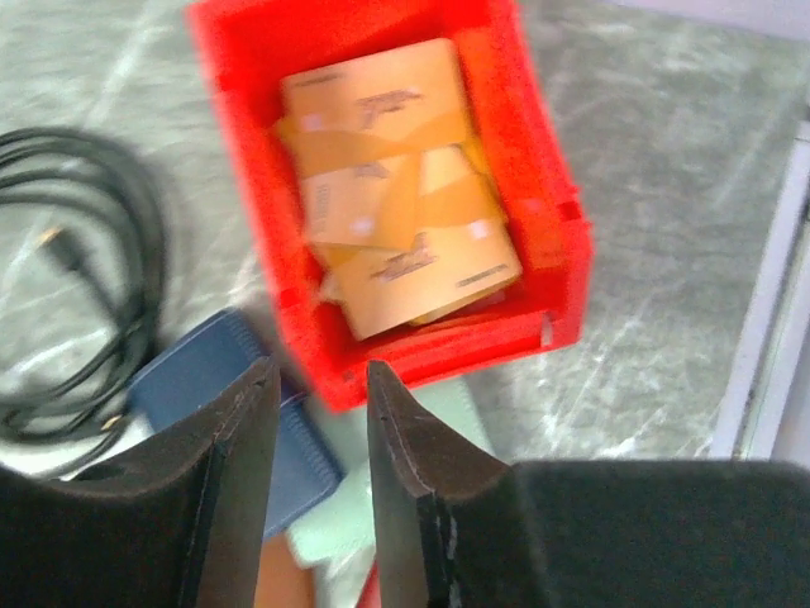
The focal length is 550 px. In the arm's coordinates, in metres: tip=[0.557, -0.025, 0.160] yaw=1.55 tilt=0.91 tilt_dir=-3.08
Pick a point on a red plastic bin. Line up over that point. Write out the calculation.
Red plastic bin: pixel (266, 38)
Going straight down, the gripper lands at: (355, 350)
Gap right in the picture ≈ -0.038 m
Gap up in the picture ≈ 0.138 m
Picture right, in the arm's axes = (cos(yaw), sin(yaw)) = (cos(1.55), sin(1.55)) = (0.021, 1.000)
Picture up, in the arm's axes = (-sin(yaw), cos(yaw)) = (-1.000, 0.021)
Move = gap right · picture right + gap up · picture up = -0.038 · (0.021, 1.000) + 0.138 · (-1.000, 0.021) = (-0.139, -0.035) m
Goal = tip + move = (0.557, -0.025) + (-0.139, -0.035) = (0.418, -0.060) m
Length of the move = √((-0.139)² + (-0.035)²) = 0.143 m
Lined up before the move (within 0.02 m)? 0.143 ≥ 0.02, so no
